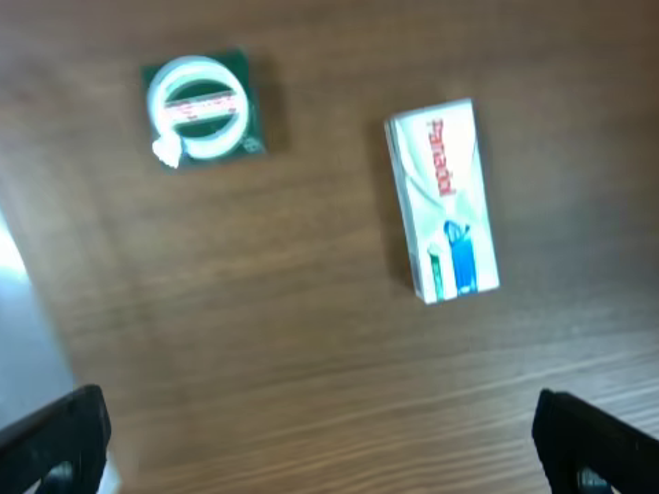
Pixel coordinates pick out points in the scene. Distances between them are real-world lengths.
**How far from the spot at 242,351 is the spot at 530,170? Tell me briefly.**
23.7 cm

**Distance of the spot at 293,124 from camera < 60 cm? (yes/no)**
Yes

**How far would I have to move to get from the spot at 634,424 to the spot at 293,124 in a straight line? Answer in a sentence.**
My estimate is 34.4 cm.

